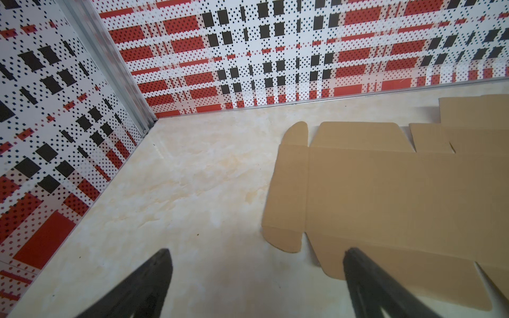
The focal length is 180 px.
The fingertips would draw level with the blank at (386, 198) after a forward move of 4 in.
The off-center distance of the blank at (386, 198) from the gripper centerline is 6 in right.
